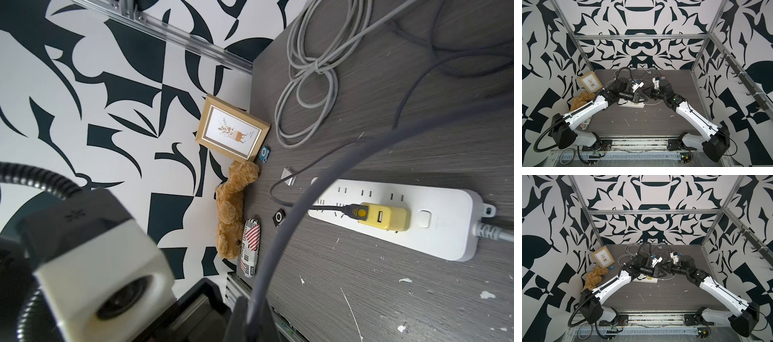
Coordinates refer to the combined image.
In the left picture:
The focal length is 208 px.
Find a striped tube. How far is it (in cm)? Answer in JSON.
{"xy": [250, 247], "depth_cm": 60.2}
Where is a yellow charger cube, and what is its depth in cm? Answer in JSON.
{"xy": [385, 217], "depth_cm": 23.9}
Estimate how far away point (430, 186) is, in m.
0.265
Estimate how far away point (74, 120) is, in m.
0.555
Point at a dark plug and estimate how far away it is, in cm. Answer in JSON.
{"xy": [354, 212], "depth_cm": 24.6}
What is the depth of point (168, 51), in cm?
66.8
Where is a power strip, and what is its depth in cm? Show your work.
Pixel: (434, 224)
Opposite edges: (392, 242), (410, 185)
Apparent size = √((410 - 392)² + (242 - 185)²) = 60 px
Physical size ≈ 7.3 cm
Distance from the camera = focal length · physical size / apparent size = 208 · 7.3 / 60 = 25.3 cm
